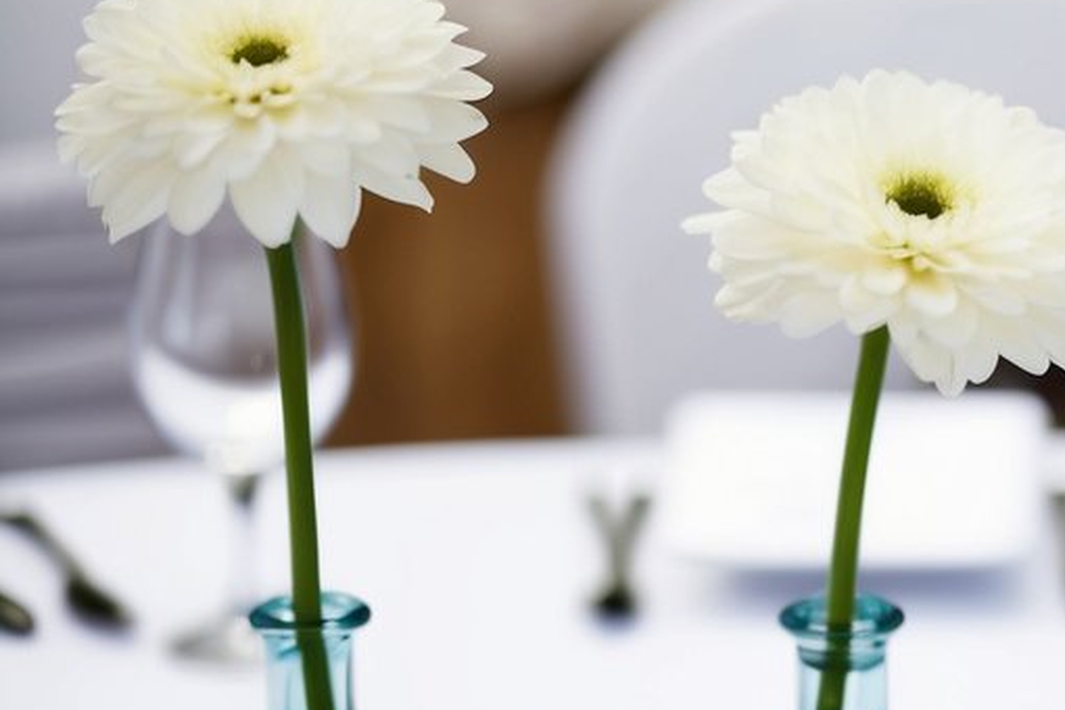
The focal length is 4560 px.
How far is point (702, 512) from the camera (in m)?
1.653
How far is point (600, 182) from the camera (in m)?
2.199
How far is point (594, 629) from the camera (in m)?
1.590
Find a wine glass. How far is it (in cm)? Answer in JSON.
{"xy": [232, 383], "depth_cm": 157.0}
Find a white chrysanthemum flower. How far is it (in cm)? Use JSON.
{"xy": [919, 228], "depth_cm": 105.0}
